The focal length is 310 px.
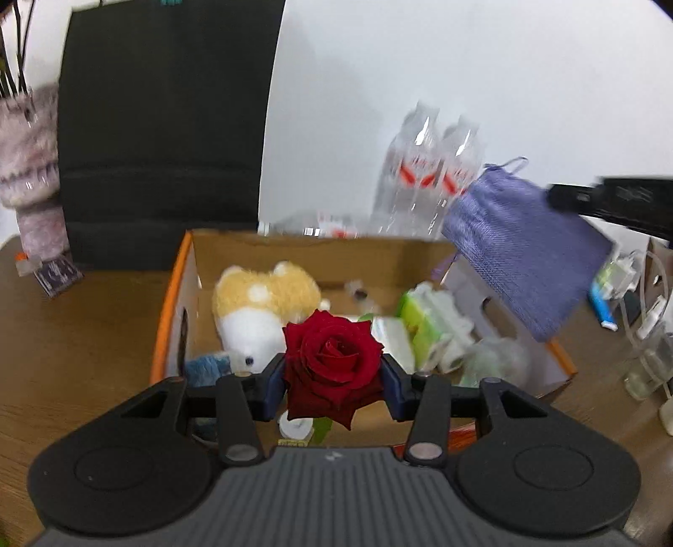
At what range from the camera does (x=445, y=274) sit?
405 millimetres

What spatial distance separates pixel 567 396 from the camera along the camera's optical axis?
0.283 metres

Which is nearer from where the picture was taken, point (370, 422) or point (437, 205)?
point (370, 422)

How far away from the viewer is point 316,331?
0.129m

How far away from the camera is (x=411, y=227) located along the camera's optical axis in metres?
0.462

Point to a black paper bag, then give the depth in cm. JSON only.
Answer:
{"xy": [164, 126], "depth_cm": 25.1}

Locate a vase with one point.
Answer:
(30, 168)

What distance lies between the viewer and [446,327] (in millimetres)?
302

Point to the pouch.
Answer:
[522,248]

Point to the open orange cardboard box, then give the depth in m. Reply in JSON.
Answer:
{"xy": [168, 316], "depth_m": 0.195}

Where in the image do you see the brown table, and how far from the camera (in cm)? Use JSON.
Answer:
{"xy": [76, 358], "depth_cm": 21.4}

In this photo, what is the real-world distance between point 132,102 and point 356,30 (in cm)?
28.4

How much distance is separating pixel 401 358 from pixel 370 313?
0.346ft

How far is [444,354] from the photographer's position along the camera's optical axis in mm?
281

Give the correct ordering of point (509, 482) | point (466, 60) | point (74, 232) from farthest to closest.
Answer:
point (466, 60) > point (74, 232) > point (509, 482)

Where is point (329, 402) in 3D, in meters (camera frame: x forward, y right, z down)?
(0.120, -0.002, 0.047)

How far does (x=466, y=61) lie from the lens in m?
0.346

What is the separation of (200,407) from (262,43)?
29.7 centimetres

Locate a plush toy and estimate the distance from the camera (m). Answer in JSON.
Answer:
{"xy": [261, 303], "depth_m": 0.252}

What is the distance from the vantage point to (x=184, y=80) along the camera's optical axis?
9.02 inches

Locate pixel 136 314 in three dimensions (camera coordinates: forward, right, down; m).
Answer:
(0.278, -0.205, 0.031)

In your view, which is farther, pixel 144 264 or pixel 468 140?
pixel 468 140

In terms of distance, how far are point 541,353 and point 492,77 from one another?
406mm
